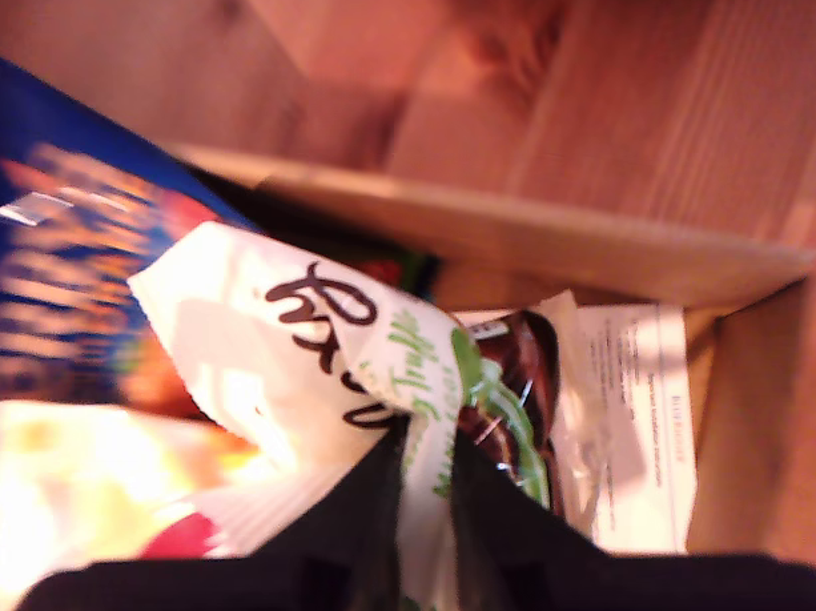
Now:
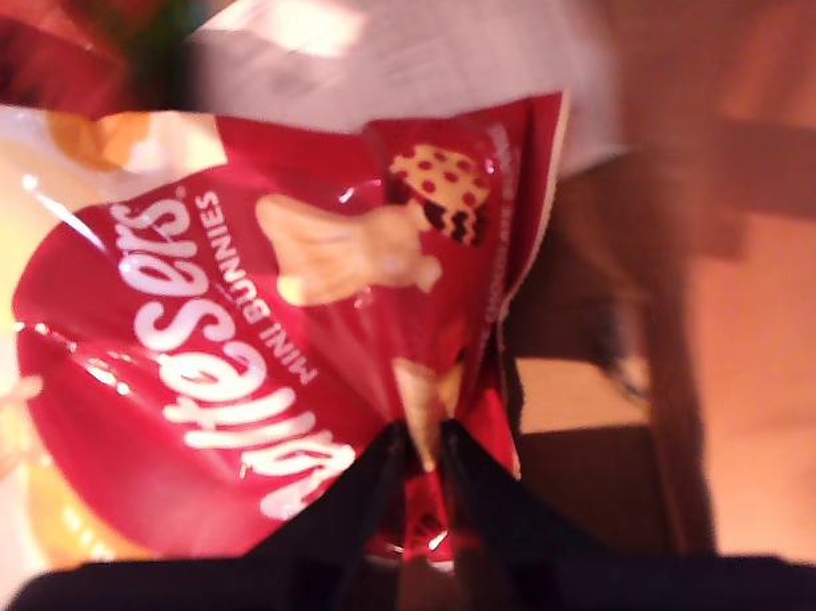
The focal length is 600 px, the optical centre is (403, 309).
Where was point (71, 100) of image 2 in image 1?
hidden
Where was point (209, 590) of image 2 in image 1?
on the gripper
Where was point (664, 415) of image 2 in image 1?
out of view
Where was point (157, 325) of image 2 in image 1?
hidden
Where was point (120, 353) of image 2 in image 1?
hidden
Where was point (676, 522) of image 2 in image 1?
out of view
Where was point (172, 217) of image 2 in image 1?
hidden
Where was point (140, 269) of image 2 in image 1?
hidden
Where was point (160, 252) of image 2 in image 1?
hidden
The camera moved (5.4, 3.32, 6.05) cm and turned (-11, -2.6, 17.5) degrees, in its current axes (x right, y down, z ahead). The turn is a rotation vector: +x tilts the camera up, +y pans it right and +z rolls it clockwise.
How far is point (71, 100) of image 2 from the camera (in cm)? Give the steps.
Match in image 1: hidden, so can't triangulate
Estimated depth ~ 12.8 cm
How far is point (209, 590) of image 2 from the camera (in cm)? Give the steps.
Match in image 1: it moves with the camera, so can't triangulate
Estimated depth ~ 5.4 cm
